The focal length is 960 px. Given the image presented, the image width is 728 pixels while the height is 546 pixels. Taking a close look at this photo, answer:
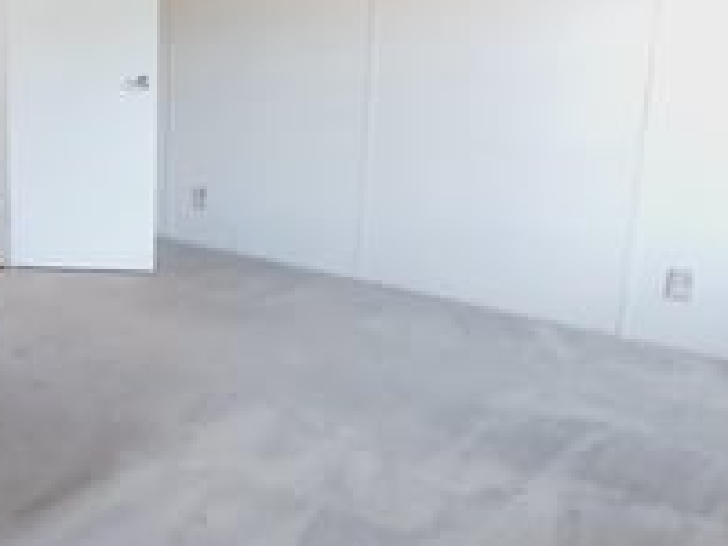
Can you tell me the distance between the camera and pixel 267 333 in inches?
165

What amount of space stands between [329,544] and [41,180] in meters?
2.78

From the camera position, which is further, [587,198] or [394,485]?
[587,198]

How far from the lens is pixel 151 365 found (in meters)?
3.71

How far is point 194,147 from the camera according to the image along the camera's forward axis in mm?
5340

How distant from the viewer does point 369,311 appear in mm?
4577

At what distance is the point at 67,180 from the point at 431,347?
6.50 feet

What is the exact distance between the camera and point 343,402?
141 inches

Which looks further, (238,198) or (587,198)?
(238,198)

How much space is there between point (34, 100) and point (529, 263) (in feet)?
8.12

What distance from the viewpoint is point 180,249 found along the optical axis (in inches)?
210

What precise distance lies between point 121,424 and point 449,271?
6.75 feet

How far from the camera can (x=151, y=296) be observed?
4511 millimetres

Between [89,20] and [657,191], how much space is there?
104 inches

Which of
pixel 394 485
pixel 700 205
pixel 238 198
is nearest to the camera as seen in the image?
pixel 394 485

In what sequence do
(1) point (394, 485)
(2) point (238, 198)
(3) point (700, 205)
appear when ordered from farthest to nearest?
(2) point (238, 198)
(3) point (700, 205)
(1) point (394, 485)

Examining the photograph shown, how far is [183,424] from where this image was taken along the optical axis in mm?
3265

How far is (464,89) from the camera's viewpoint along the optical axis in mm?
4543

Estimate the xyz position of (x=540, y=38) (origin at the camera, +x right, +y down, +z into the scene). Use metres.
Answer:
(0.71, -1.02, 4.35)

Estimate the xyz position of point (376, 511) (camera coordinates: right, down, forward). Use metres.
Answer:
(0.00, 0.66, 2.88)

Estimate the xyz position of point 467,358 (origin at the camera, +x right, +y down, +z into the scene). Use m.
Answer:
(0.36, 0.32, 4.11)

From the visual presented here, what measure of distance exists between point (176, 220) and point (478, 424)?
2594 millimetres
